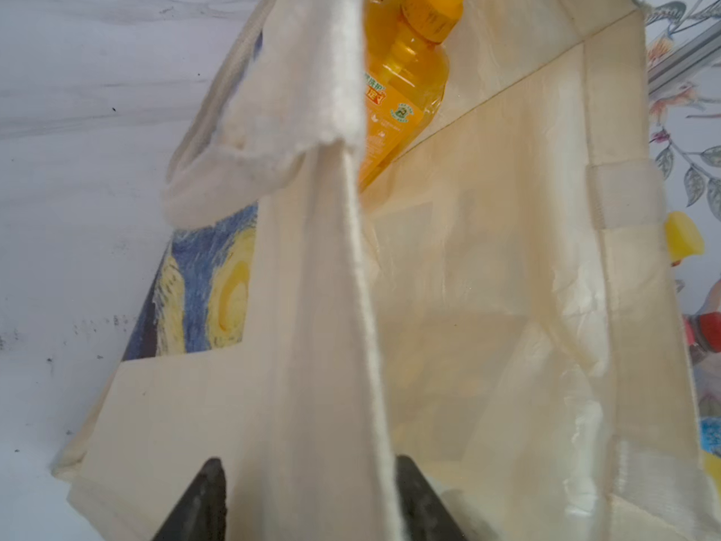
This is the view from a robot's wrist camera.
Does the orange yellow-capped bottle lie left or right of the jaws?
Right.
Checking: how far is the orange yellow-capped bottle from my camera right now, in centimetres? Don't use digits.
Twenty-two centimetres.
